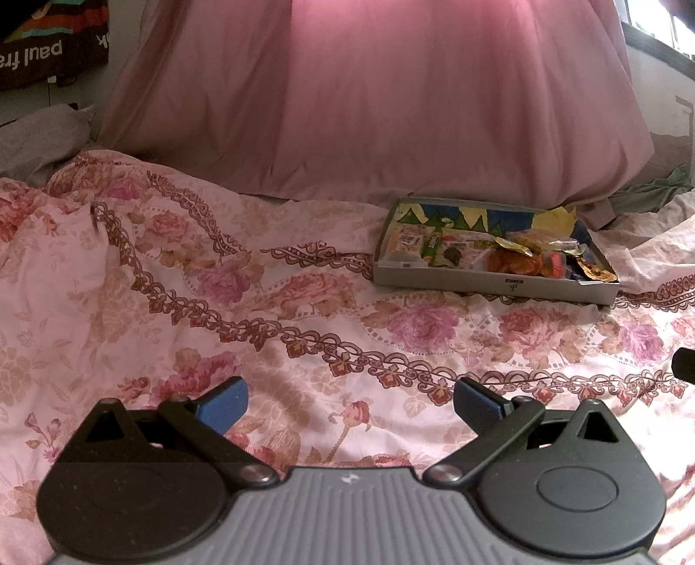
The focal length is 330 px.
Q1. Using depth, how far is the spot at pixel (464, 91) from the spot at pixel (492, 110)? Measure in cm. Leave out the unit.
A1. 7.6

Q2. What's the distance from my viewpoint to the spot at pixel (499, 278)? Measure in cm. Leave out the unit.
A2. 37.2

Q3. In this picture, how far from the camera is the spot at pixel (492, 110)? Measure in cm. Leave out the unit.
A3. 55.4

